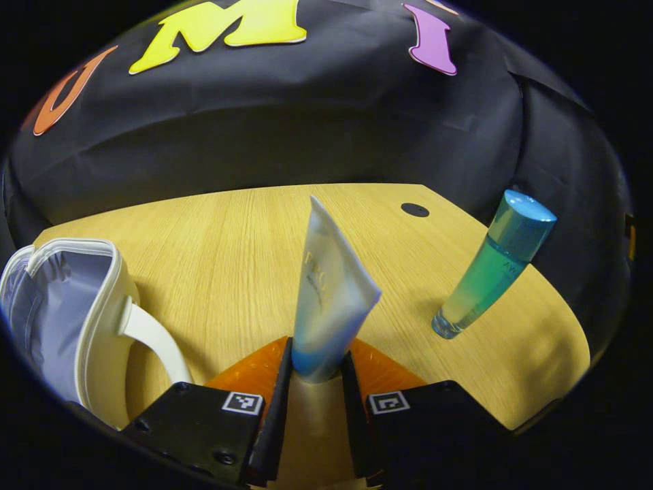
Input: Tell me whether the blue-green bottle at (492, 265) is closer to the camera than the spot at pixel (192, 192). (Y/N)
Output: Y
